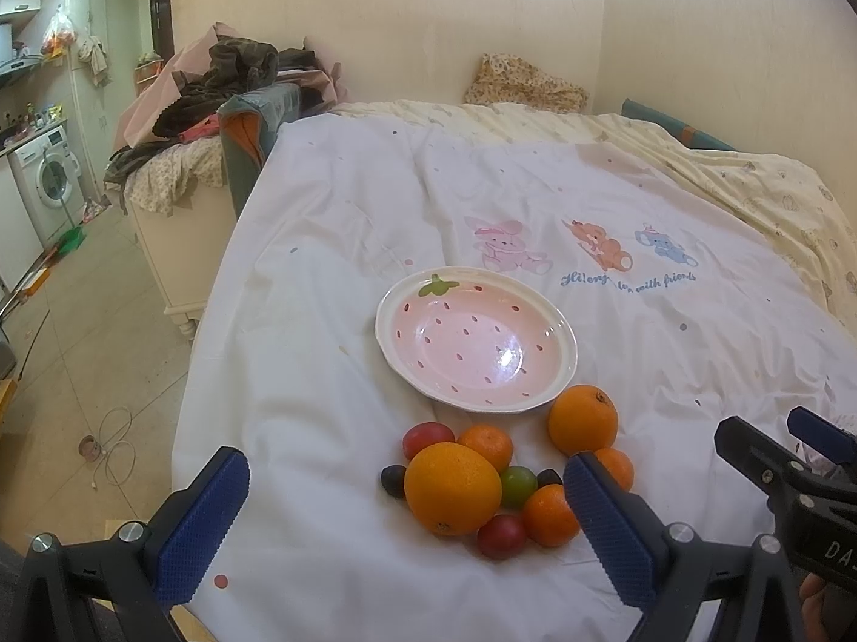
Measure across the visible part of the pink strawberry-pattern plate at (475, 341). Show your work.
True size ≈ 19.9 cm
Opposite edges: (379, 305), (573, 374)
Size in the image = √((573 - 379)² + (374 - 305)²) = 206 px
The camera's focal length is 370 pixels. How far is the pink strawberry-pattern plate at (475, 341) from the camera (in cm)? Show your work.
Depth = focal length × true size / size in the image = 370 × 19.9 / 206 = 35.7 cm
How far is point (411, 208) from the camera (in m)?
0.556
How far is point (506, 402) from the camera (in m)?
0.312
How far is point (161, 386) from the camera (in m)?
0.902
